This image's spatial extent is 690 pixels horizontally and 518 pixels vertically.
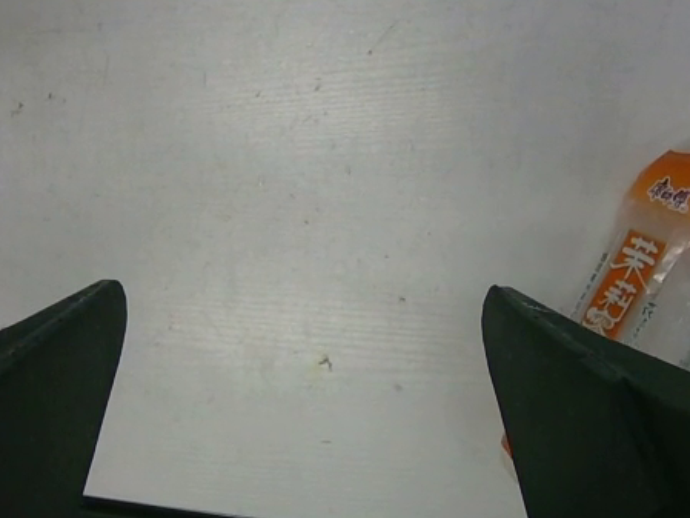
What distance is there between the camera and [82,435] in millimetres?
122

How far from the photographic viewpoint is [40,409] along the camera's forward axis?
10.3 centimetres

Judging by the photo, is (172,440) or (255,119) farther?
(172,440)

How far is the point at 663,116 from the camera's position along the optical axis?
12.53 inches

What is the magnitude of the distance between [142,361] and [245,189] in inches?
5.32

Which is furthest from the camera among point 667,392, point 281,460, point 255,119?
point 281,460

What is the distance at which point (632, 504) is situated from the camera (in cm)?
8.3

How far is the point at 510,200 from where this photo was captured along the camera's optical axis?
0.34m

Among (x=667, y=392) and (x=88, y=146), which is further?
(x=88, y=146)

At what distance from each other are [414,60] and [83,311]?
10.40 inches

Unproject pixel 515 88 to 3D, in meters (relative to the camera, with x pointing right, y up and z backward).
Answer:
(0.093, 0.093, -0.329)

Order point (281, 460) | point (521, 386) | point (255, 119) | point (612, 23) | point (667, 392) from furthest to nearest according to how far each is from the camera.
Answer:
point (281, 460), point (255, 119), point (612, 23), point (521, 386), point (667, 392)

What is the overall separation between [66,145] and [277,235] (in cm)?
15.5

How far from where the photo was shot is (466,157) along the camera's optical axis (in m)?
0.34

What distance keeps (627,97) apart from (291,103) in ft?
0.60

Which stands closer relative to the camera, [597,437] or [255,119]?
[597,437]

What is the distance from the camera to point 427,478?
37.2 cm

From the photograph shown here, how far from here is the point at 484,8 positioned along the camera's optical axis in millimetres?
326

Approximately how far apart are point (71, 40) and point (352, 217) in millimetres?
216

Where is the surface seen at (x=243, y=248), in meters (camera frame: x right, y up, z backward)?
(-0.063, 0.007, -0.371)

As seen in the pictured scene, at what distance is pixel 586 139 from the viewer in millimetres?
327

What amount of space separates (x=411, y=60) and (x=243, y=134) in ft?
0.35

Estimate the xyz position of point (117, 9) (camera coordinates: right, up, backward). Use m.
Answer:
(-0.143, 0.157, -0.364)
